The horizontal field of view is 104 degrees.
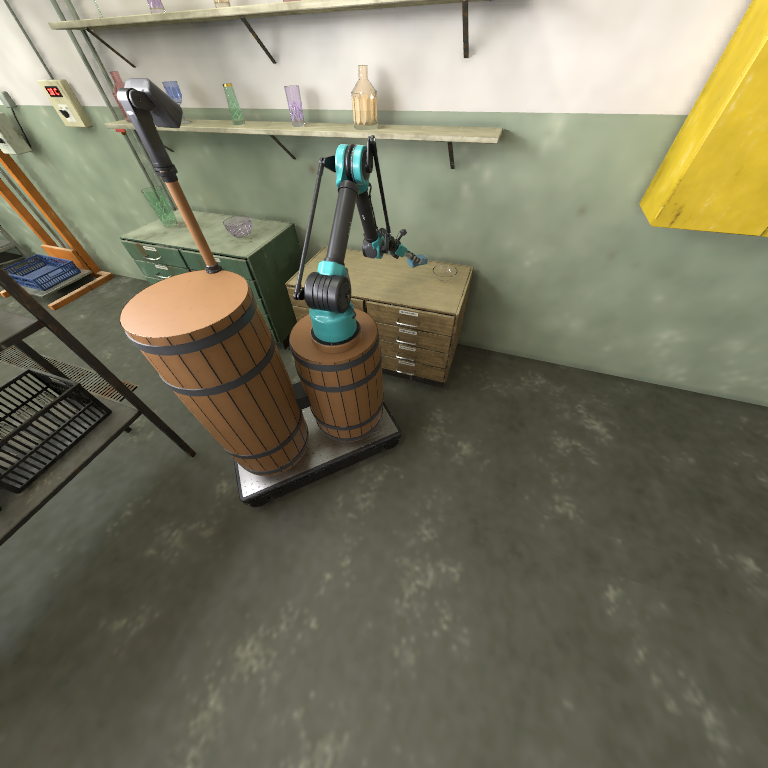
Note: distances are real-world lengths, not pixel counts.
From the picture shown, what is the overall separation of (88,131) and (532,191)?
2879 millimetres

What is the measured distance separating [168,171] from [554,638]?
6.520 feet

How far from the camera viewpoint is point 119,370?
2.159 meters

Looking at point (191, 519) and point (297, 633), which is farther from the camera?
point (191, 519)

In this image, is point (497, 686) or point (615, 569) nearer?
point (497, 686)

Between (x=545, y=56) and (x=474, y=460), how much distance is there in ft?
5.683

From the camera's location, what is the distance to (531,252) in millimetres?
1620

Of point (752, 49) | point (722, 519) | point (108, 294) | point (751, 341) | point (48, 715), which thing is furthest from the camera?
point (108, 294)

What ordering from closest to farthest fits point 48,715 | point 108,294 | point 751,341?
point 48,715
point 751,341
point 108,294

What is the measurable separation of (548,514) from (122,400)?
265.8 centimetres

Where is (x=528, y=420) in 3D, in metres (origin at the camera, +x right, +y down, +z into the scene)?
(0.866, 0.219, 1.777)

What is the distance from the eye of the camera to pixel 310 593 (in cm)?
124.7

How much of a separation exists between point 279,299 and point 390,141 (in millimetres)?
1111

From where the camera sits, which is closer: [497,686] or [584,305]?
[497,686]

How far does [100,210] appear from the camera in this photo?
2.505m

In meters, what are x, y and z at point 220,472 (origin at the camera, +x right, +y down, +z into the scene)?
(-0.891, 0.482, 1.615)

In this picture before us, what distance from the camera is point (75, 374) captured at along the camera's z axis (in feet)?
7.048

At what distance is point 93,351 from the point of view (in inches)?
90.80

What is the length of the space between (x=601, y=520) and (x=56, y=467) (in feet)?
7.708

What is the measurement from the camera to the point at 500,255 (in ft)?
5.528

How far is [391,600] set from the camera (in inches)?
48.15

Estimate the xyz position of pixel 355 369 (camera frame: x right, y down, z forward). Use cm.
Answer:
(-11.1, -5.7, 115.6)

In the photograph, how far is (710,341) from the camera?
1.638m
